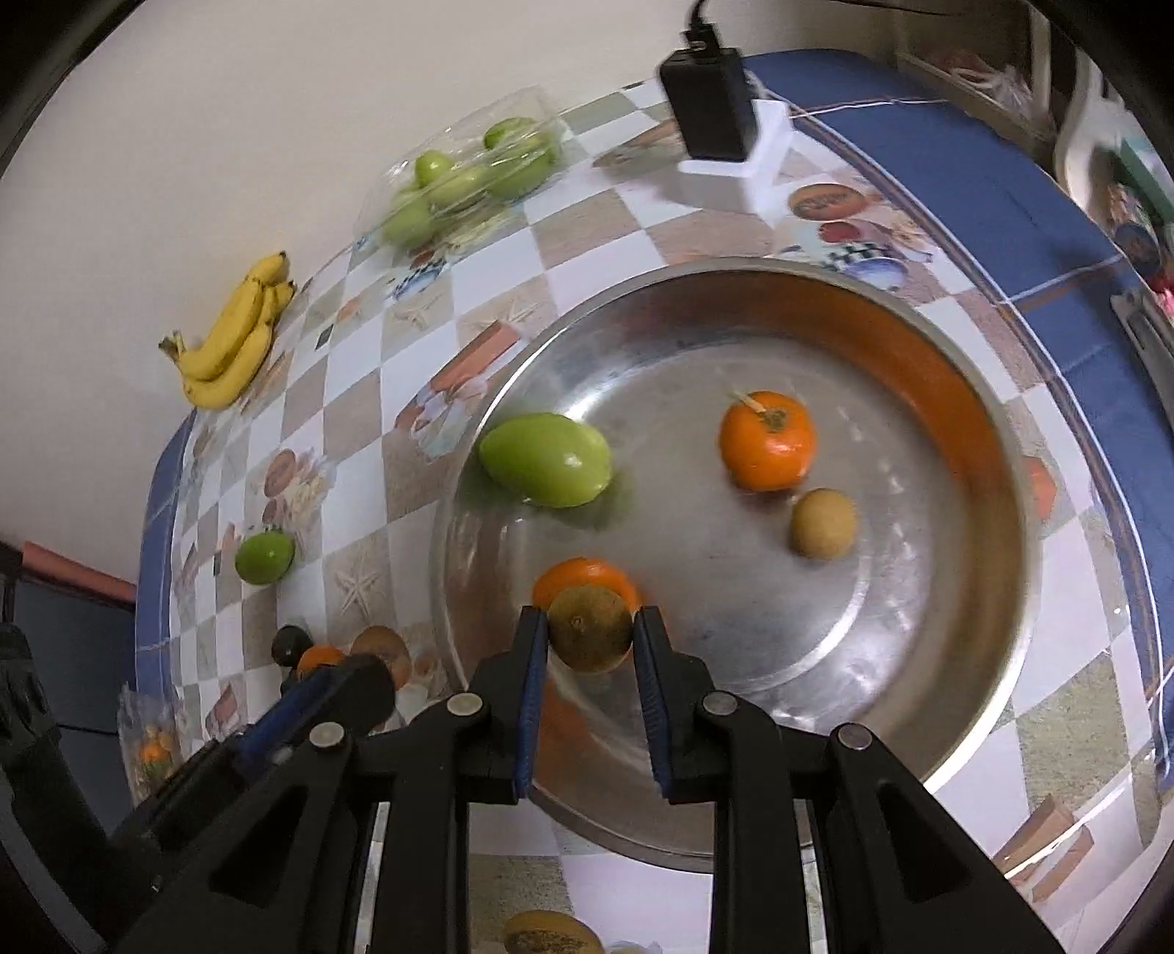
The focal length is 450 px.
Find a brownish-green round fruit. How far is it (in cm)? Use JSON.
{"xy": [591, 629], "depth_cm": 12.2}
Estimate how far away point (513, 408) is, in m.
0.20
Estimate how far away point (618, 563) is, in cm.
18.5
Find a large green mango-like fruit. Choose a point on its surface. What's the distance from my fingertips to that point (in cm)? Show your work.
Where the fingertips would meet: at (588, 629), depth ≈ 12.9 cm
Large green mango-like fruit: at (547, 458), depth ≈ 17.2 cm
Ahead = object depth − fingertip depth = 17.2 − 12.9 = 4.3 cm
Right of the fingertips ≈ -1.6 cm
Down from the fingertips ≈ -5.4 cm
Distance = √(ahead² + right² + down²) = √(4.3² + (-1.6)² + (-5.4)²) = 7.1 cm
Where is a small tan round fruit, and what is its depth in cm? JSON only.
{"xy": [823, 523], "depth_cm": 13.7}
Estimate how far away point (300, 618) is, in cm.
25.8
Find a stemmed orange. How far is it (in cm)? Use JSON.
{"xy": [767, 438], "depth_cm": 14.3}
